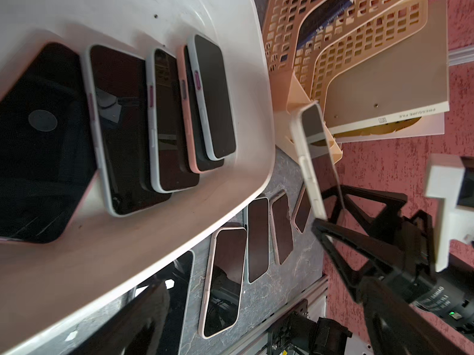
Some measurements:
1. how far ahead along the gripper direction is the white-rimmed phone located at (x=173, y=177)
15.0 cm
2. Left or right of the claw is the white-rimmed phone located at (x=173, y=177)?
left
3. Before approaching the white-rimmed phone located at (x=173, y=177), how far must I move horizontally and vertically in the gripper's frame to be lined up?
left by 10.8 cm, then down by 2.4 cm
